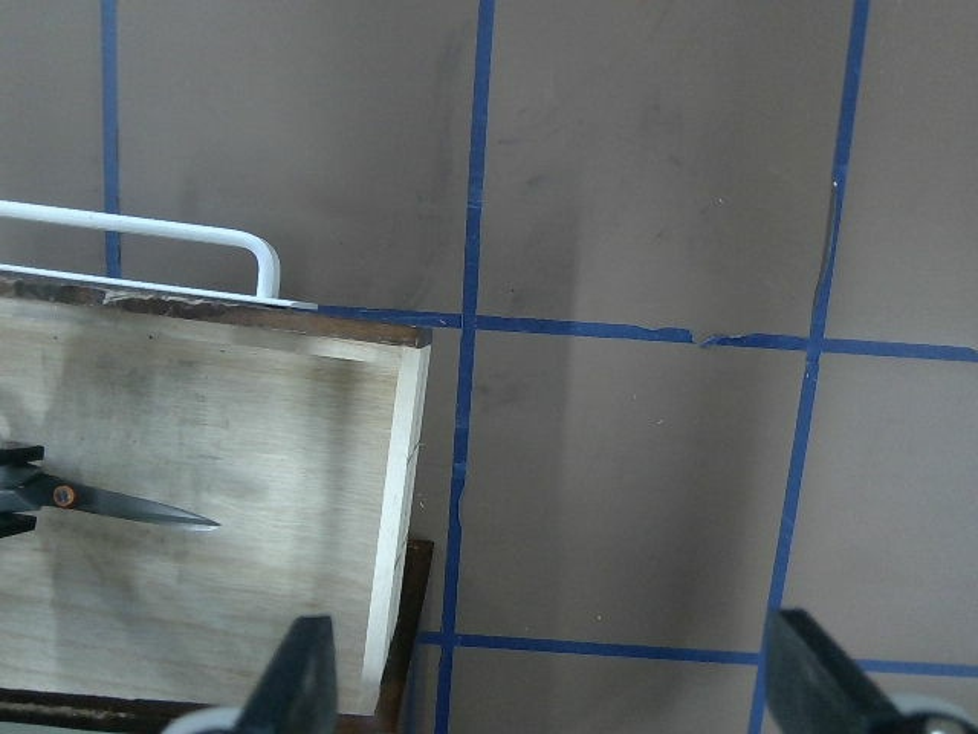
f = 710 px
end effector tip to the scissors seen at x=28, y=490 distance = 325 millimeters
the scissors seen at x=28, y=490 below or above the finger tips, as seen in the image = above
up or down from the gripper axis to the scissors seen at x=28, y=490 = down
